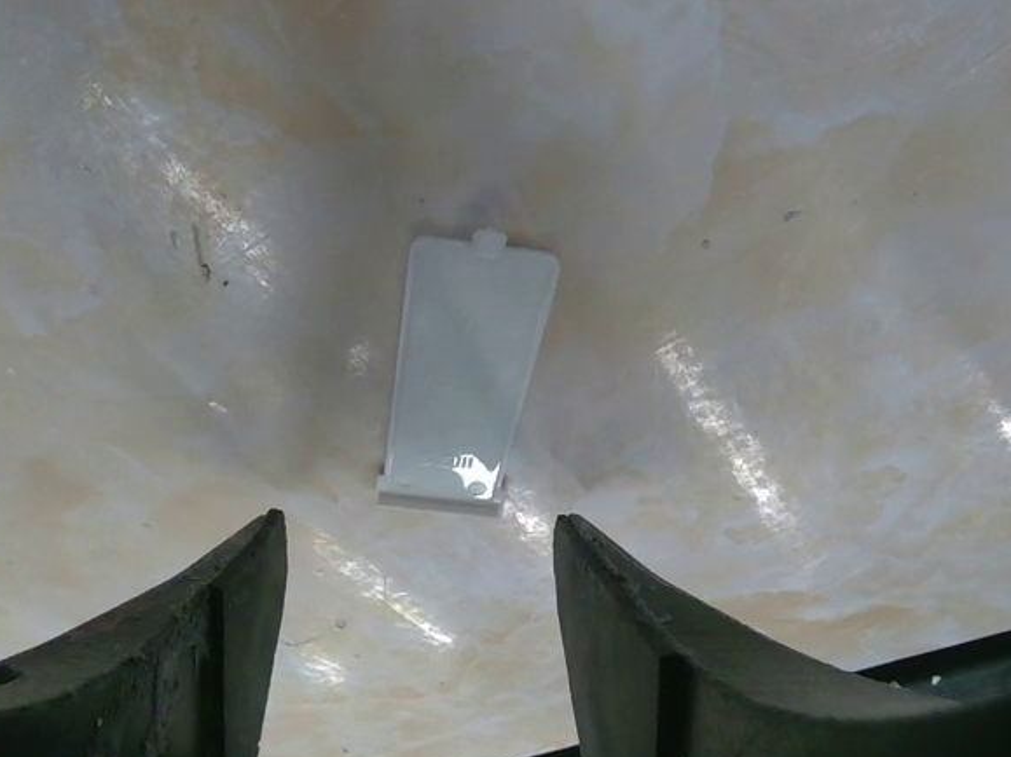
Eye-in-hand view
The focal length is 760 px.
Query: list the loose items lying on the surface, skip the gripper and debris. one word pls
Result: Cover
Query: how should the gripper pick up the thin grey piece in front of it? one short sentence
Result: Keep the jaws low and grip it gently by its two long side edges, avoiding the small tab at the end.
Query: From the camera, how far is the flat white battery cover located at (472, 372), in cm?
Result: approx. 13.6 cm
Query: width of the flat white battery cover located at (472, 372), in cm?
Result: approx. 2.4 cm
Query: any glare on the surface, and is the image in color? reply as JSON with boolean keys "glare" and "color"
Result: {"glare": true, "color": true}
